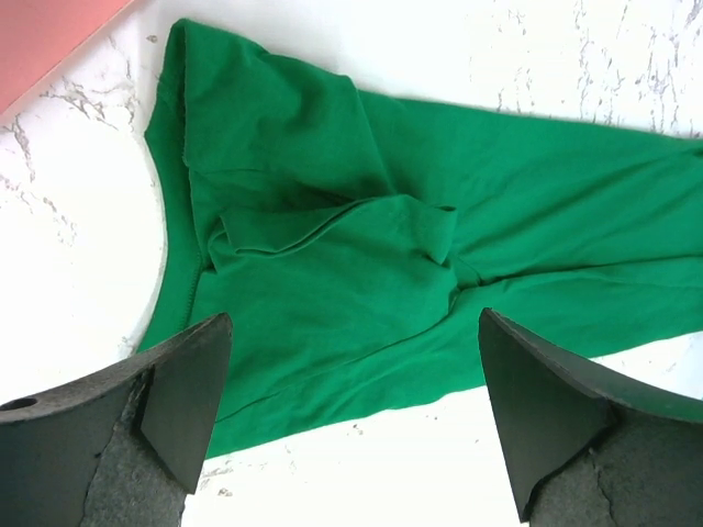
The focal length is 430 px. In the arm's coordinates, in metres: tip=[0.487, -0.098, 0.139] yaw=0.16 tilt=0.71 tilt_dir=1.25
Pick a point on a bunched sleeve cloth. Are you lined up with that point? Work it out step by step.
Bunched sleeve cloth: pixel (330, 231)
Spot straight below the gripper: (284, 251)
Offset right in the image ~ 0.026 m
Offset up in the image ~ 0.010 m
Image right, in the arm's axes = (cos(yaw), sin(yaw)) = (cos(0.16), sin(0.16)) = (0.987, 0.159)
Image up, in the arm's axes = (-sin(yaw), cos(yaw)) = (-0.159, 0.987)
Move = offset right * image right + offset up * image up = 0.026 * (0.987, 0.159) + 0.010 * (-0.159, 0.987) = (0.024, 0.014) m
Target = tip + move = (0.487, -0.098) + (0.024, 0.014) = (0.511, -0.084) m
Length of the move = sqrt(0.024**2 + 0.014**2) = 0.028 m
Lined up (within 0.02 m)? 0.028 >= 0.02, so no
